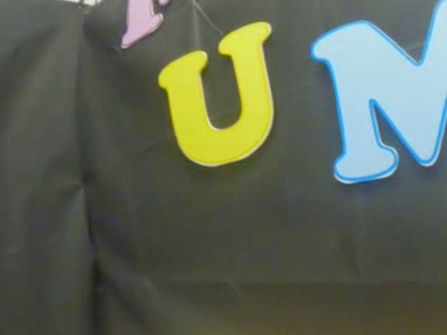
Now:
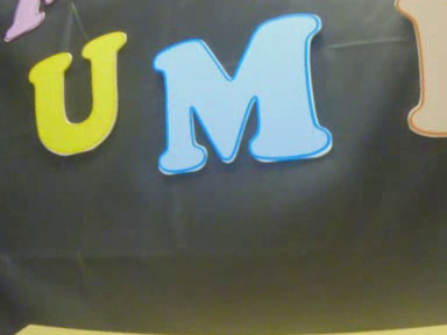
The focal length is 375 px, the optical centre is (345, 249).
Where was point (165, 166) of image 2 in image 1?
[343, 174]
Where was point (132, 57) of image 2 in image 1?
[281, 49]
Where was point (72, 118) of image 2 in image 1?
[218, 122]
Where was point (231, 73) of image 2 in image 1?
[417, 57]
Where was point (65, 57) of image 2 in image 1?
[199, 56]
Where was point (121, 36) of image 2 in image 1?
[264, 26]
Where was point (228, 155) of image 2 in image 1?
[427, 156]
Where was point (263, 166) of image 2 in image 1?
out of view
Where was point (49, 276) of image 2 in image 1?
[197, 301]
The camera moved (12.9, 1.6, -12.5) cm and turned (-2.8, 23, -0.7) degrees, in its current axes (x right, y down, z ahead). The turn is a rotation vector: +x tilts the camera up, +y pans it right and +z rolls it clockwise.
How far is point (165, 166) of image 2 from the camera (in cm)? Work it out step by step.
In image 1: (343, 174)
Lens distortion: too large to triangulate
Estimated depth: about 66.8 cm
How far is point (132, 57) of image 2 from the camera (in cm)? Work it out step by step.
In image 1: (281, 49)
Lens distortion: too large to triangulate
Estimated depth: about 61.3 cm
